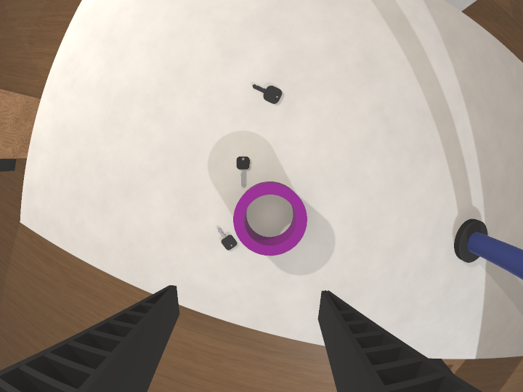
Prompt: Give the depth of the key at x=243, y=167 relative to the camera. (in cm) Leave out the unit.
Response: 41.7

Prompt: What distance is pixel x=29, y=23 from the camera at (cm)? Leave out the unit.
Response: 93.4

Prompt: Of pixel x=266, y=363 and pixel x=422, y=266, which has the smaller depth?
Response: pixel x=422, y=266

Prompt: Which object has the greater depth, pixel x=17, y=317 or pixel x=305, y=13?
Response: pixel x=17, y=317

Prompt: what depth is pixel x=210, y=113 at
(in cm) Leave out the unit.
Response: 41.0

